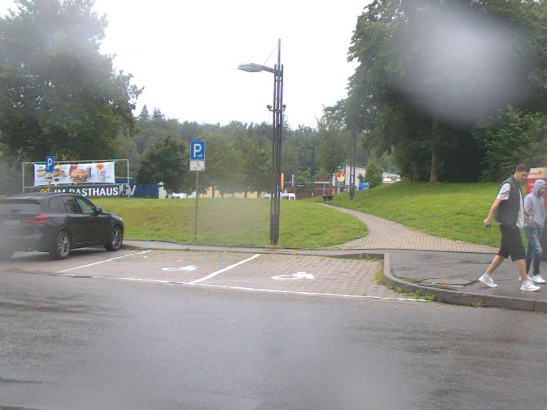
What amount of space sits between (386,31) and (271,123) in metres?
19.4

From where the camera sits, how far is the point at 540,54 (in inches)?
1693

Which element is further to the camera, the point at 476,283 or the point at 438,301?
the point at 476,283

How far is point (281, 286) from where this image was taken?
1415 cm

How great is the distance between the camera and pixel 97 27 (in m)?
54.9

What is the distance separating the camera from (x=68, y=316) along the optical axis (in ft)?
33.9

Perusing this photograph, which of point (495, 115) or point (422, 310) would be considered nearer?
point (422, 310)

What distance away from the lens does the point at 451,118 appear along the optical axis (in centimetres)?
4696

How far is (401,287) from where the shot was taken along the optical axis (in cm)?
1287

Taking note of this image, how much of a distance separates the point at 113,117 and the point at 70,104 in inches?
375

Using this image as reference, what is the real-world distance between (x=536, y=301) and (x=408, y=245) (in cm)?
1070

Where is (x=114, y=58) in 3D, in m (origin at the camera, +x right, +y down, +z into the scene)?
(-12.71, -11.26, 63.88)

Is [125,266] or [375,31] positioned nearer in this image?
[125,266]

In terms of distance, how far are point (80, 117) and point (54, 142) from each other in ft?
22.7

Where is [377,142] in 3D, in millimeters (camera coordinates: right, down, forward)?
(7410, -4298, 55158)

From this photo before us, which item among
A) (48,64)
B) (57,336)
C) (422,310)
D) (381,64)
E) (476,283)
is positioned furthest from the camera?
(48,64)

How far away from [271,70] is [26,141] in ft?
141

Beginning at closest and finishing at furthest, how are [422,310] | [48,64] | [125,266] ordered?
[422,310] → [125,266] → [48,64]

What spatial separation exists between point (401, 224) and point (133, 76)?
32447mm

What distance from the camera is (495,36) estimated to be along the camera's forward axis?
40.5 m

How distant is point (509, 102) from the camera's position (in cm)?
4374

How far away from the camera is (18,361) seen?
754 centimetres

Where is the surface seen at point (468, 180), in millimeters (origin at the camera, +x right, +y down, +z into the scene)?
(12318, -1471, 48580)
